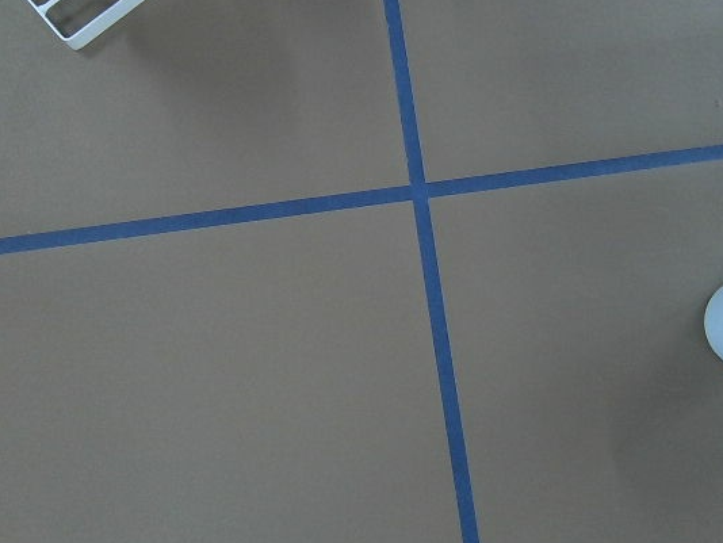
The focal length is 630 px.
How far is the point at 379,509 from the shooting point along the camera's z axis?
38.9cm

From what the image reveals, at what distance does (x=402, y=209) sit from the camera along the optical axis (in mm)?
400

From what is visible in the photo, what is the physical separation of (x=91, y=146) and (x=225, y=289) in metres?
0.124

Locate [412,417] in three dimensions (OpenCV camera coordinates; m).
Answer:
(0.032, 0.091, 0.393)

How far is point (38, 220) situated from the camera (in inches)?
15.72

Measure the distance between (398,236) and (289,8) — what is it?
165 millimetres

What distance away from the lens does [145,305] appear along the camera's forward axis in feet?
1.300

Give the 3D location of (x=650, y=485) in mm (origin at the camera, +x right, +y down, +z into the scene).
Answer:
(181, 134, 390)

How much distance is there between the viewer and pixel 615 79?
40.6cm

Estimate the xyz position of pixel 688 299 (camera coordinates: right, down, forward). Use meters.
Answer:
(0.211, 0.018, 0.398)

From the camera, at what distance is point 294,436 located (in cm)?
39.2

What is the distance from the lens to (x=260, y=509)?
38.9cm

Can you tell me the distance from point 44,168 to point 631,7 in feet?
1.296

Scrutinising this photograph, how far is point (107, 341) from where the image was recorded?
395mm

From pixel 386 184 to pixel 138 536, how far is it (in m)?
0.263

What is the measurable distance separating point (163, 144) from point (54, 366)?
0.498ft

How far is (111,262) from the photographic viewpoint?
1.306ft

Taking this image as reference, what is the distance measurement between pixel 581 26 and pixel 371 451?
0.307 m
